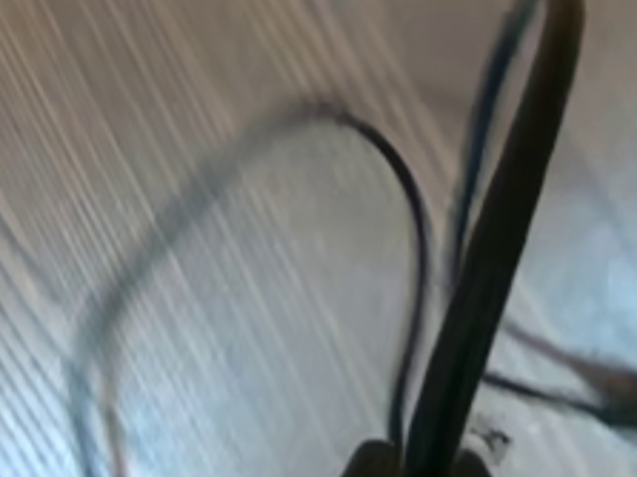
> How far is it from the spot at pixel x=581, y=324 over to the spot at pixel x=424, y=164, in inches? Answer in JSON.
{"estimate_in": 3.2}
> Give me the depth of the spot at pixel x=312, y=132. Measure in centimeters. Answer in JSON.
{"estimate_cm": 34.8}
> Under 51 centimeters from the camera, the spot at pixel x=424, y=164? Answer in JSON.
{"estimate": true}
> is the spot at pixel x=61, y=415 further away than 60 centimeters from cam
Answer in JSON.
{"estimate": false}
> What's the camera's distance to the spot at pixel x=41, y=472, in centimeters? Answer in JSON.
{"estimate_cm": 39.1}
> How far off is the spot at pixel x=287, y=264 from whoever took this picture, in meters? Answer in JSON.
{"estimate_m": 0.357}
